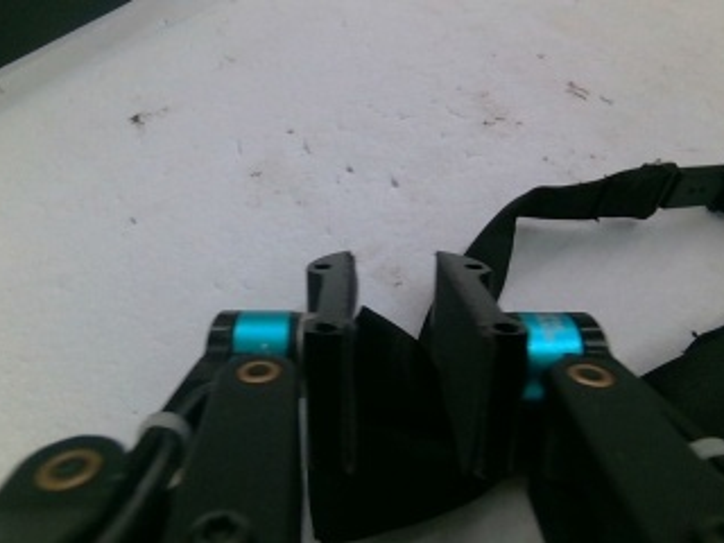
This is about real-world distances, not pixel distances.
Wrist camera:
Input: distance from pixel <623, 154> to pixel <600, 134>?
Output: A straight line from pixel <623, 154> to pixel <600, 134> would be 1.0 cm long.
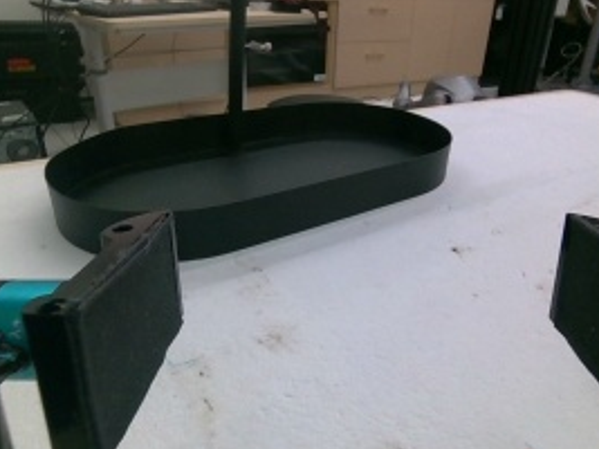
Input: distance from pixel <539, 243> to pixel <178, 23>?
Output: A straight line from pixel <539, 243> to pixel <178, 23> would be 137.6 cm long.
